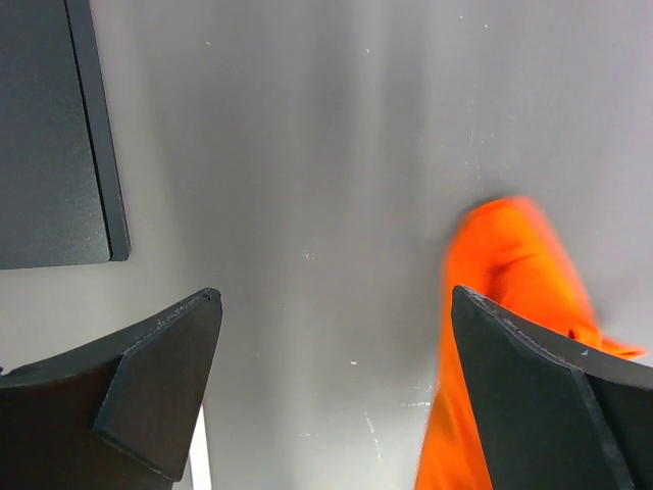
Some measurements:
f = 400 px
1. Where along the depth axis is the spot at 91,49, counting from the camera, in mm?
Roughly 202 millimetres from the viewpoint.
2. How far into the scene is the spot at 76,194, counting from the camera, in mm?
About 223 millimetres from the camera.
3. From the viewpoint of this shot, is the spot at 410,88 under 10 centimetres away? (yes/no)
no
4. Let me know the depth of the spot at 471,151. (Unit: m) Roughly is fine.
I'd say 0.24 metres.
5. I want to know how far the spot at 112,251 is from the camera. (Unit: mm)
The spot at 112,251 sits about 239 millimetres away.
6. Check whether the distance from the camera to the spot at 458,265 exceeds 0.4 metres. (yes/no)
no
